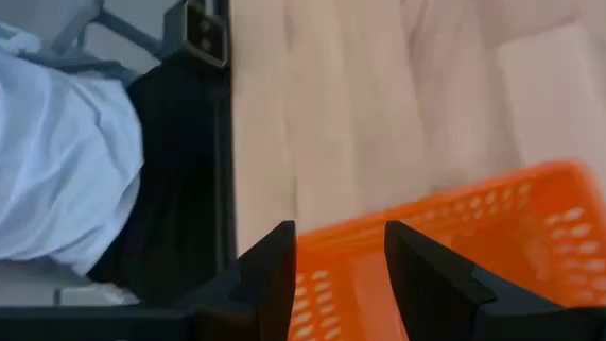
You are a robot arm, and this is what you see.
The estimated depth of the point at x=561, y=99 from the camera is 18.0 cm.
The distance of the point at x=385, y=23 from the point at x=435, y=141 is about 9.3 cm.
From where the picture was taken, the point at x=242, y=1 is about 31.1 cm away.
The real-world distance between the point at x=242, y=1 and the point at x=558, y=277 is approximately 31.0 cm.
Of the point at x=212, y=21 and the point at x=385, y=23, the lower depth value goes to the point at x=385, y=23.
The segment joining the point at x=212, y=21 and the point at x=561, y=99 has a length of 25.4 cm.
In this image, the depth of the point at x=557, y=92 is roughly 18.2 cm.
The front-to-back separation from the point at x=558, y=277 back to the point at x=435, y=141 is 4.4 cm.
